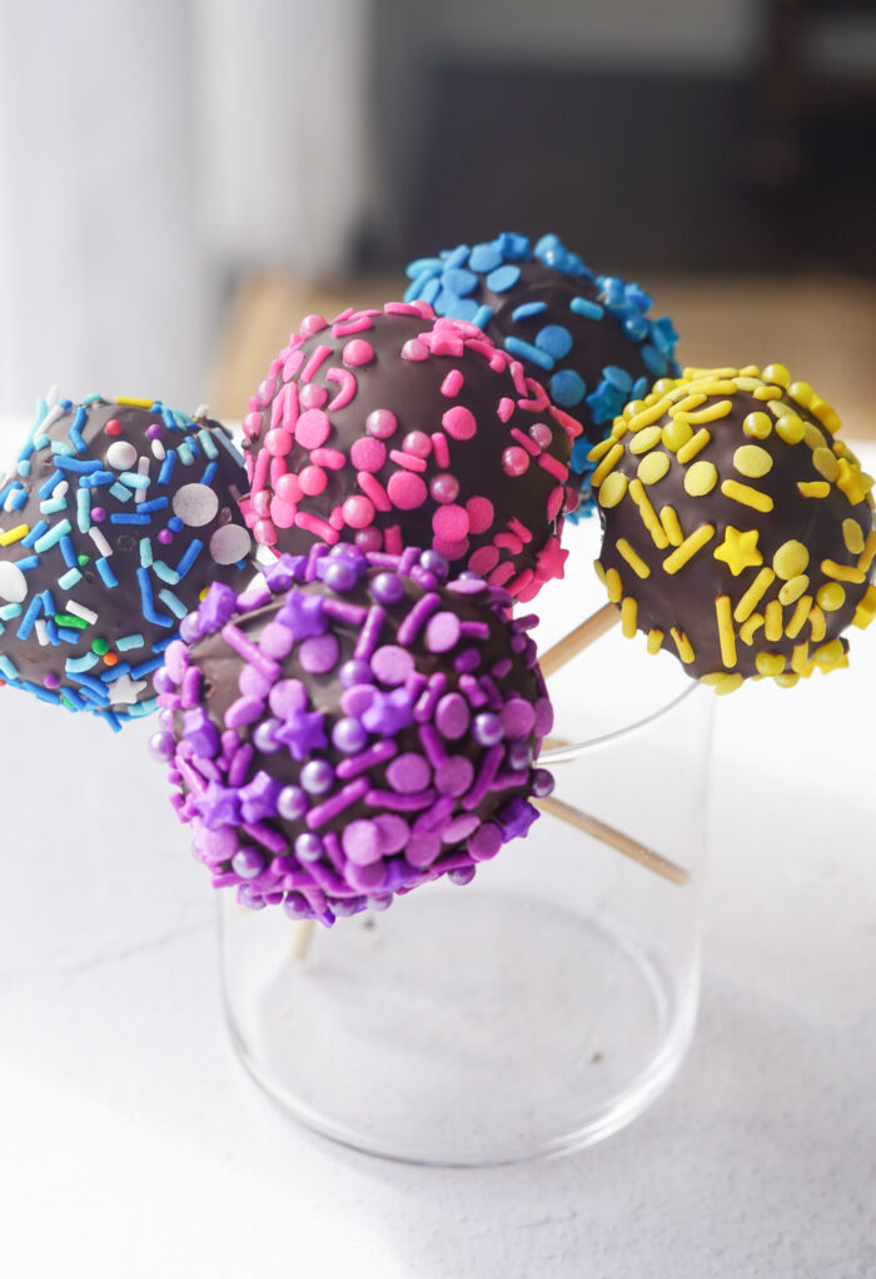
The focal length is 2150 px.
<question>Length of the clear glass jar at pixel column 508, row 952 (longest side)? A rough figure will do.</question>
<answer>About 9cm.</answer>
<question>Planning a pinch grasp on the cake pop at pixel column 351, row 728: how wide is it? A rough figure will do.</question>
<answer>roughly 4cm</answer>
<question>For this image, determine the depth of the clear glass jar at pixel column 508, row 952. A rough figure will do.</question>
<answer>The clear glass jar at pixel column 508, row 952 sits about 34cm away.</answer>
